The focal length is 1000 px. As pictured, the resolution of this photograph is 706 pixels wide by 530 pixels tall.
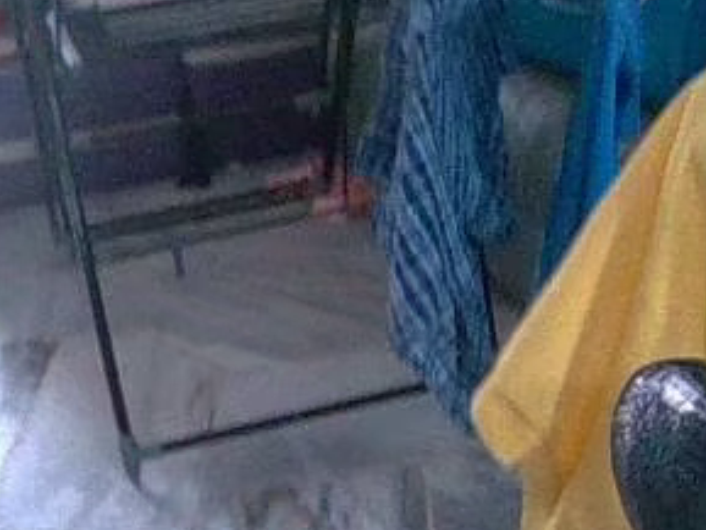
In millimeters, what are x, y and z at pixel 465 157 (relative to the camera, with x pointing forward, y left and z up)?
(822, -88, 86)

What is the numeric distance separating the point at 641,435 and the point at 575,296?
31.4 cm

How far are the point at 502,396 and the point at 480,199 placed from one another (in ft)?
1.400

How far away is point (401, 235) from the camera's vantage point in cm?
86.8

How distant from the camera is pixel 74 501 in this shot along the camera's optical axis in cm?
127.5

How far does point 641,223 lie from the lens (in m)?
0.391

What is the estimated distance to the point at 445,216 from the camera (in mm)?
834

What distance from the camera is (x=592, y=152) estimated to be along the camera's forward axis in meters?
0.871

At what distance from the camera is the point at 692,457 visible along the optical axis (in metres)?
0.090

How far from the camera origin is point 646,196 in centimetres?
38.9

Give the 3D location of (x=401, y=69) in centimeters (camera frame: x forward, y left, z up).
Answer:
(84.6, -3.8, 16.2)

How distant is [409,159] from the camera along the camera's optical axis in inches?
32.94

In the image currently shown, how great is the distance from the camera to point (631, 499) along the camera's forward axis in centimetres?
10.3

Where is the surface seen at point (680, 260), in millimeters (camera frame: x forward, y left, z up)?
(375, -117, 1)
